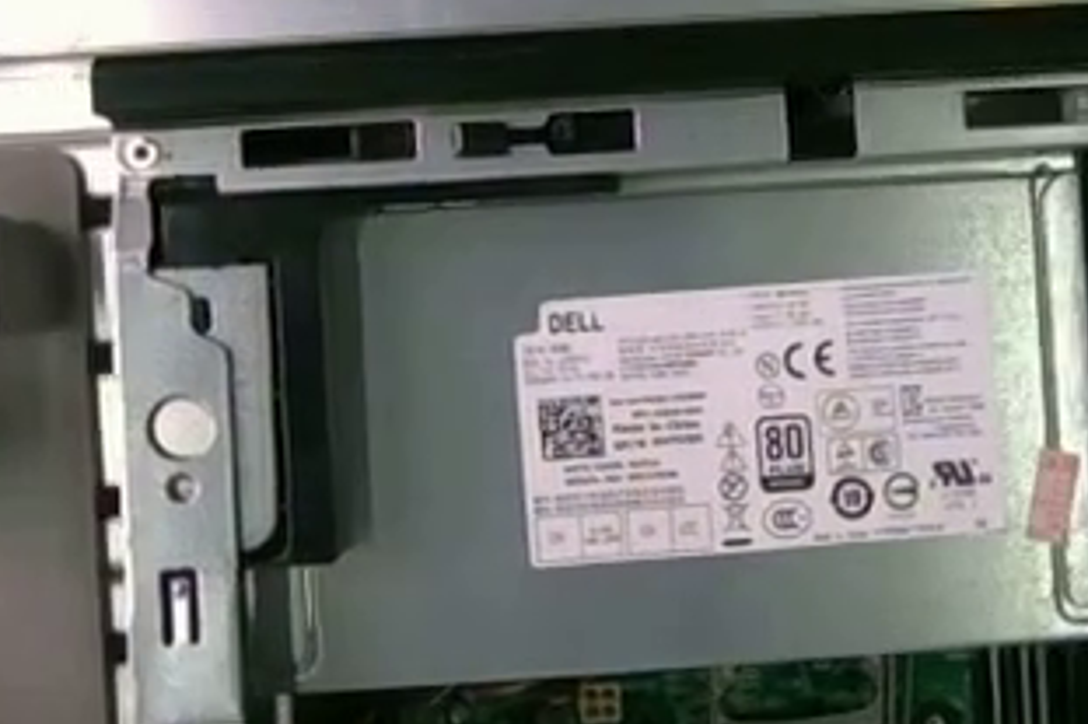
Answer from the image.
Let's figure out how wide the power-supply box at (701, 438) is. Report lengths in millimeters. Approximately 75 millimeters.
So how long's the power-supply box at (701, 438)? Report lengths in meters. Approximately 0.12 meters.
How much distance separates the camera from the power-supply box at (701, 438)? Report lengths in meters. Approximately 0.22 meters.
